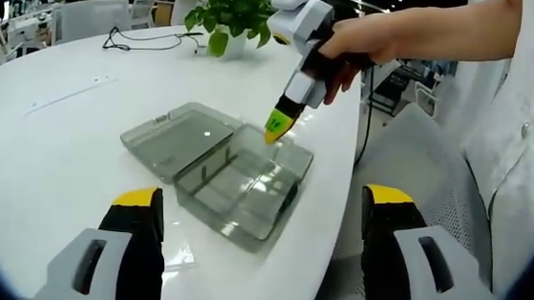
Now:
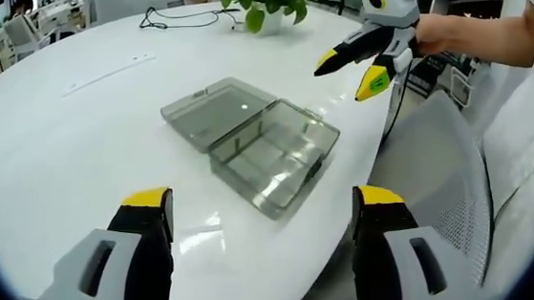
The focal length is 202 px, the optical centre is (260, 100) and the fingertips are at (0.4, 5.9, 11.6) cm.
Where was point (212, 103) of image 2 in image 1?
[175, 129]
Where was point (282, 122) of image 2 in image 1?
[250, 148]
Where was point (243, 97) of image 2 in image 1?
[206, 123]
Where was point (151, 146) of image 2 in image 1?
[112, 176]
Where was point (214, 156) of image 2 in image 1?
[180, 187]
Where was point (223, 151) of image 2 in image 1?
[189, 181]
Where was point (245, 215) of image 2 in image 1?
[220, 250]
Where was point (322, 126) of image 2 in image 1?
[294, 150]
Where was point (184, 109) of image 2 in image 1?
[146, 135]
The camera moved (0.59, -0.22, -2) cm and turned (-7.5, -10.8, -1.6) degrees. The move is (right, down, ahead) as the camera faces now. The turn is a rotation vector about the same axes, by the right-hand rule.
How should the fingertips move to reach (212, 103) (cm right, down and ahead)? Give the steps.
Same point in image 1: (175, 129)
Lens distortion: small
Without the rotation = (175, 129) rotated by (7.5, 10.8, 1.6) degrees = (217, 100)
Disparity in x = 217 − 212 = 5 px, too small to triangulate
Estimated depth ≈ 33.7 cm
Right of the camera ≈ -8.2 cm
Down from the camera ≈ 0.5 cm
Offset = (right, down, depth) − fingertips = (-8.2, 0.5, 33.7) − (0.4, 5.9, 11.6) = (-8.6, -5.4, 22.1) cm
Between the fingers? no
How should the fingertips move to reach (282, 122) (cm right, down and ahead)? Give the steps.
Same point in image 1: (250, 148)
Lens distortion: small
Without the rotation = (250, 148) rotated by (7.5, 10.8, 1.6) degrees = (287, 121)
Disparity in x = 287 − 282 = 5 px, too small to triangulate
Estimated depth ≈ 34.4 cm
Right of the camera = (x − centre x) × depth / focal length = (282 − 260) × 34.4 / 202 = 3.7 cm
Down from the camera = (y − centre y) × depth / focal length = (122 − 100) × 34.4 / 202 = 3.7 cm
Offset = (right, down, depth) − fingertips = (3.7, 3.7, 34.4) − (0.4, 5.9, 11.6) = (3.3, -2.2, 22.8) cm
Between the fingers? no
